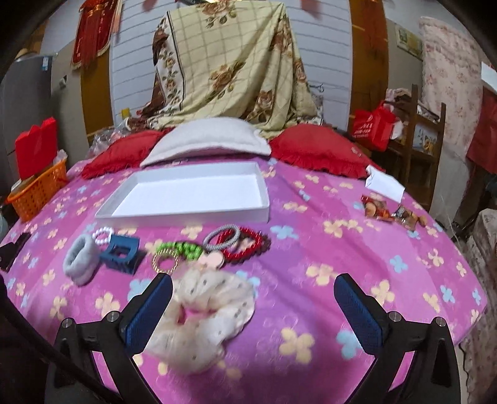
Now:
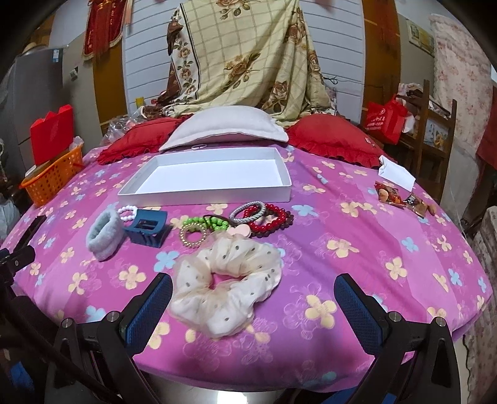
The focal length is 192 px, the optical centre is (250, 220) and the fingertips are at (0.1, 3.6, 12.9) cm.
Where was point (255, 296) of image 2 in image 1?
[223, 335]
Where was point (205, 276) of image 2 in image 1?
[174, 310]
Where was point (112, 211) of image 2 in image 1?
[87, 236]
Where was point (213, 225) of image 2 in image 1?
[186, 252]
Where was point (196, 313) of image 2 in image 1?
[165, 348]
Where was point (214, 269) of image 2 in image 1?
[183, 303]
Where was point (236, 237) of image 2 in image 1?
[206, 268]
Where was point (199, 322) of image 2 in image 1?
[169, 357]
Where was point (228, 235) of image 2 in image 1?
[199, 265]
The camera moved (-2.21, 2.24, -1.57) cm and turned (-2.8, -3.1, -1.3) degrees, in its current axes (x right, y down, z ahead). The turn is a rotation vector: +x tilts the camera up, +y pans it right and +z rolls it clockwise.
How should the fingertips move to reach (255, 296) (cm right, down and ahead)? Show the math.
In image 1: (223, 335)
Lens distortion: too large to triangulate
Estimated depth ≈ 16.6 cm
Right of the camera ≈ 0.5 cm
Down from the camera ≈ 7.0 cm
Offset = (right, down, depth) - fingertips = (0.5, 7.0, 16.6) - (0.1, 3.6, 12.9) = (0.4, 3.4, 3.7) cm
Would the fingertips close on that exact spot? no
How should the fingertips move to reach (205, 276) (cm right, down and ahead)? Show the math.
In image 1: (174, 310)
Lens distortion: too large to triangulate
Estimated depth ≈ 18.2 cm
Right of the camera ≈ -4.5 cm
Down from the camera ≈ 5.5 cm
Offset = (right, down, depth) - fingertips = (-4.5, 5.5, 18.2) - (0.1, 3.6, 12.9) = (-4.6, 1.9, 5.3) cm
Would the fingertips close on that exact spot? no
